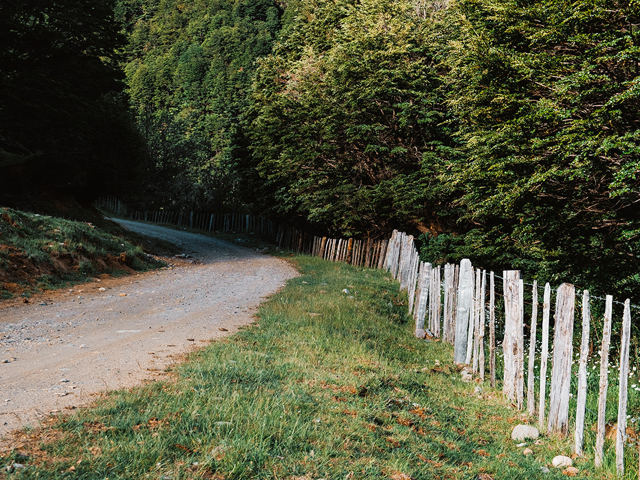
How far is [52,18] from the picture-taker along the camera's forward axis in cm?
1933

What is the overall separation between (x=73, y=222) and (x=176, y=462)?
14.4 metres

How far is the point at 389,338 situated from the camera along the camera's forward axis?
26.9 ft

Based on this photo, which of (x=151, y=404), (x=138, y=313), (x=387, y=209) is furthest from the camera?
(x=387, y=209)

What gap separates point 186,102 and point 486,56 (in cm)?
6905

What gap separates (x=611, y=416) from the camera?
17.1 feet

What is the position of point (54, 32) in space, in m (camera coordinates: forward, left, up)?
(19.28, 10.94, 8.56)

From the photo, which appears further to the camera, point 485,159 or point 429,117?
point 429,117

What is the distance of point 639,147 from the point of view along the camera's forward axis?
23.3 feet

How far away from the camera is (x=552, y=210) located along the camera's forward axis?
10.0 metres

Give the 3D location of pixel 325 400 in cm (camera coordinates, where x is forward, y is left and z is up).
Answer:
(467, -6, -161)

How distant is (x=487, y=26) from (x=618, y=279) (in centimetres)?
640

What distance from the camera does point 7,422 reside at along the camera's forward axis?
3.70 metres

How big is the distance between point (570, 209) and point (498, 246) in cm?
326

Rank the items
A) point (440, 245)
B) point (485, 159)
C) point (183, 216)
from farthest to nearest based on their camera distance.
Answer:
point (183, 216)
point (440, 245)
point (485, 159)

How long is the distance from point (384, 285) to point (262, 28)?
67.6 meters

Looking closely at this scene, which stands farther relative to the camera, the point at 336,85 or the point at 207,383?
the point at 336,85

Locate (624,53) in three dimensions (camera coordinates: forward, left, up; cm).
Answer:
(761, -498, 306)

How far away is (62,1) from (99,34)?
6.97 feet

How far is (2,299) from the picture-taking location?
9.48 metres

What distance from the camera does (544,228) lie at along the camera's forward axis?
409 inches

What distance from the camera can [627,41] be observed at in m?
8.13

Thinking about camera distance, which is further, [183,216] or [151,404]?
[183,216]
